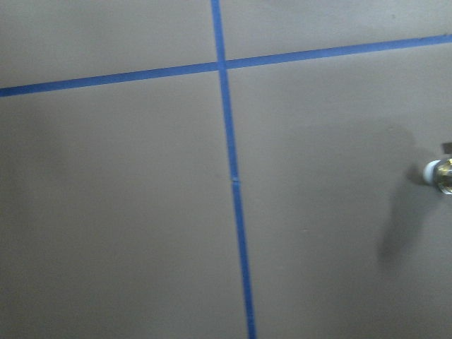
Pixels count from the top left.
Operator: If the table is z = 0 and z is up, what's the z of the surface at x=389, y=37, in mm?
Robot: 0 mm
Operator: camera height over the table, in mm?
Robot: 388 mm
